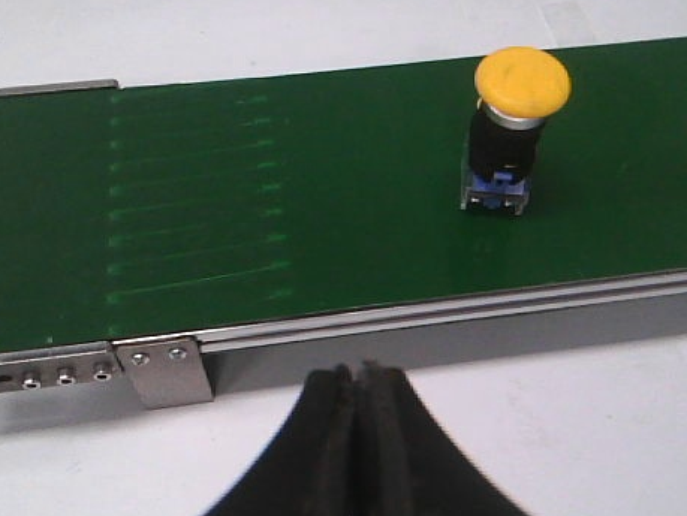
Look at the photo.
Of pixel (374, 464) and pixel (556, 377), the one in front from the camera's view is pixel (374, 464).
